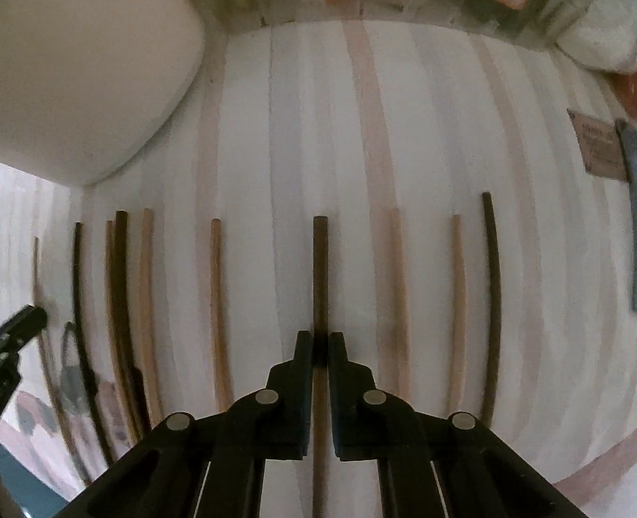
1. how far away is pixel (213, 126) from the camera in this shot
Its depth is about 134 mm.
2. Estimate the camera's range to pixel (435, 202).
118 mm or so.
3. Depth to pixel (457, 147), please.
Roughly 118 mm from the viewpoint.
4. how far away is pixel (519, 352) from the camera in this shot
Maybe 108 mm.
5. distance camera pixel (175, 402)
126 mm from the camera.
6. Range to pixel (274, 297)?
Its depth is about 126 mm.
7. I'd like the distance from the camera to pixel (426, 329).
115 mm from the camera.
